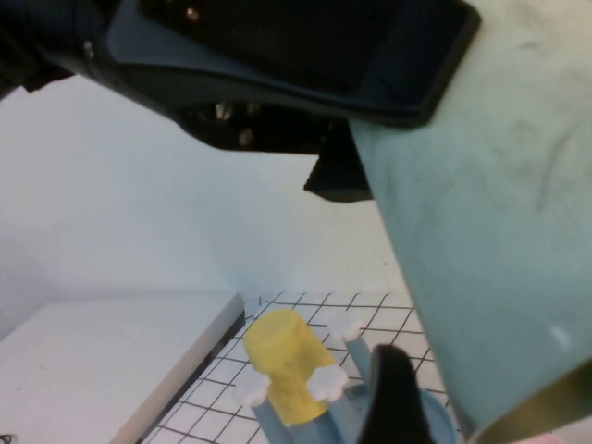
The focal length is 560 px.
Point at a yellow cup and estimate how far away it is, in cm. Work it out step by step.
Location: (284, 351)
Endpoints: (269, 314), (319, 415)
Span in the image = sqrt((319 - 269)^2 + (415 - 314)^2) = 113 px
Real span: about 10.2 cm
Depth = focal length * real span / span in the image = 560 * 10.2 / 113 = 50.5 cm
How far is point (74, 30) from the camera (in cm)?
12.4
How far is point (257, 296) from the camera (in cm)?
86.8
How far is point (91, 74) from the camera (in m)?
0.128
